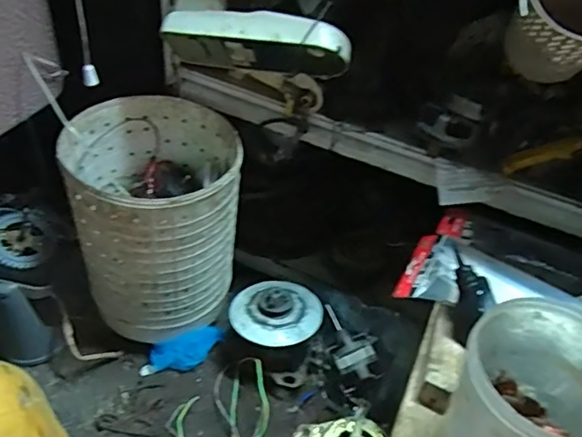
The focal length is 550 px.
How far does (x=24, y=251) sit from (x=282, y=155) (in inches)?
17.42

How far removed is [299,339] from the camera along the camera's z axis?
34.68 inches

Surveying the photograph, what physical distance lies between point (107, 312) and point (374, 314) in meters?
0.461

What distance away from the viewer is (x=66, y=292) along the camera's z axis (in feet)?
3.101

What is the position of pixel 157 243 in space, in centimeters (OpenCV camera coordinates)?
(-18.8, 3.6, 77.3)

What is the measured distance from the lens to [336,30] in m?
0.720

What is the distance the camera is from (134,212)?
0.725 m

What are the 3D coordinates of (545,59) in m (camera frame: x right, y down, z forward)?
(0.267, -0.166, 0.573)

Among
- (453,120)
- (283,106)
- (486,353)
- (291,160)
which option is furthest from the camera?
(291,160)

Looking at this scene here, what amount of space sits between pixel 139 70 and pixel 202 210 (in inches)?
13.25

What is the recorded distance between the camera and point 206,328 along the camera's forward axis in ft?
3.230

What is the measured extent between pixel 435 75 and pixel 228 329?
56.8 centimetres

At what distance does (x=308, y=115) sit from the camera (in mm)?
838

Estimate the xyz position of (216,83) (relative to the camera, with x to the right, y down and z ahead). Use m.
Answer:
(-0.121, -0.218, 0.890)

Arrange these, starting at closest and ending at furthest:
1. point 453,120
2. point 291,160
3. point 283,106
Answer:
point 453,120, point 283,106, point 291,160

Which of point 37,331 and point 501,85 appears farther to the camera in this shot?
point 37,331

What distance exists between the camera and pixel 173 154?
3.146ft

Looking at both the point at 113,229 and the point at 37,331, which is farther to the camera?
the point at 37,331

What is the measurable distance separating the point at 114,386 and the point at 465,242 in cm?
61.4

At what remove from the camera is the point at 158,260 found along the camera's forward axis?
79.5 centimetres

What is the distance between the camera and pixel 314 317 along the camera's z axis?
0.922 metres

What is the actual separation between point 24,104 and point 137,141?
0.179 m

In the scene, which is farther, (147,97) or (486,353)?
(147,97)
